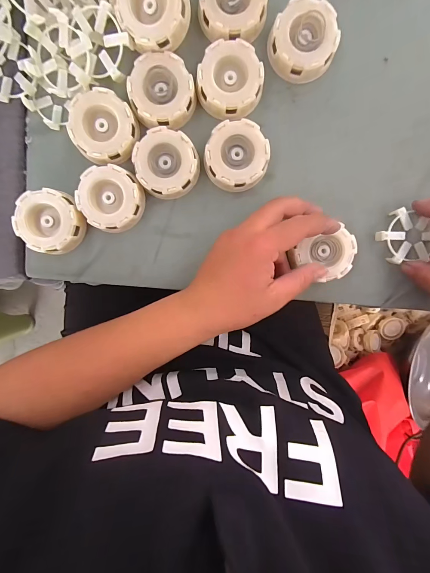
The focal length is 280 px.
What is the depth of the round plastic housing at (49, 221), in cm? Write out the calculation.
Edge pixels: (11, 222), (87, 222)
Actual span ≈ 7.3 cm
Span in pixels = 87 - 11 = 76 px
Depth = focal length · actual span / span in pixels = 280 · 7.3 / 76 = 26.9 cm
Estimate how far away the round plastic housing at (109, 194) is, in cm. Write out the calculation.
Edge pixels: (74, 198), (145, 198)
Actual span ≈ 7.0 cm
Span in pixels = 145 - 74 = 71 px
Depth = focal length · actual span / span in pixels = 280 · 7.0 / 71 = 27.6 cm
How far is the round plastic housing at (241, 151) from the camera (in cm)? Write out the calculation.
Edge pixels: (236, 120), (236, 192)
Actual span ≈ 7.0 cm
Span in pixels = 192 - 120 = 72 px
Depth = focal length · actual span / span in pixels = 280 · 7.0 / 72 = 27.2 cm
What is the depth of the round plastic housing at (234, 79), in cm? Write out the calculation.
Edge pixels: (230, 40), (230, 119)
Actual span ≈ 7.5 cm
Span in pixels = 119 - 40 = 79 px
Depth = focal length · actual span / span in pixels = 280 · 7.5 / 79 = 26.6 cm
